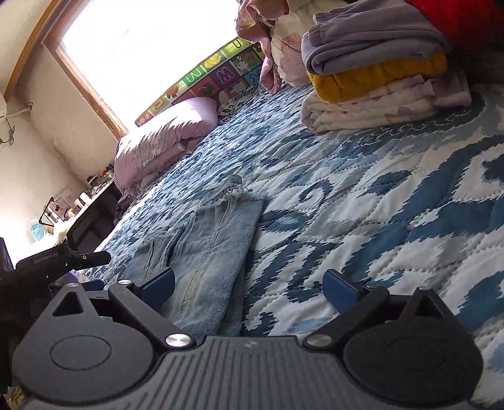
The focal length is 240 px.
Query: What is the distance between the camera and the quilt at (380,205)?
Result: 15.9 cm.
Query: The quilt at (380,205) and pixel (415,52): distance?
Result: 17.1 cm.
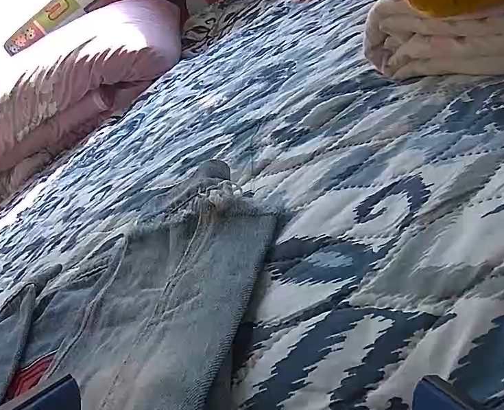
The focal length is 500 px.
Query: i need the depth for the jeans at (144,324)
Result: 22.8 cm.
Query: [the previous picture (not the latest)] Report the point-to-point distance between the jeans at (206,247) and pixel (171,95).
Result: 157.3 cm.
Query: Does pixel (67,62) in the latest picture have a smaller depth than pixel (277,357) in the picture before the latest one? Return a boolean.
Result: False
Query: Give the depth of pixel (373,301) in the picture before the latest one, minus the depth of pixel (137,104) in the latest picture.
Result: -101.3 cm.
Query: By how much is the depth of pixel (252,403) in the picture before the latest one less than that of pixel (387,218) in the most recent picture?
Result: 18.2 cm.
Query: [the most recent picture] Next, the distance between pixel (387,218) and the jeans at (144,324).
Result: 12.0 cm.
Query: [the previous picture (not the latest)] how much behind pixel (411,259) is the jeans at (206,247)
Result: 13.3 cm.
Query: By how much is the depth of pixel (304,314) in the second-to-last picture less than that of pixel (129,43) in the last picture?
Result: 99.8 cm.
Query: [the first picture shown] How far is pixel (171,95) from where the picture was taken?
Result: 149.4 cm.
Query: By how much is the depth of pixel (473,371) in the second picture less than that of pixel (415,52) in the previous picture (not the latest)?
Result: 3.6 cm.
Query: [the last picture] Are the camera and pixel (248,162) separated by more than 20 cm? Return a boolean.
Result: True
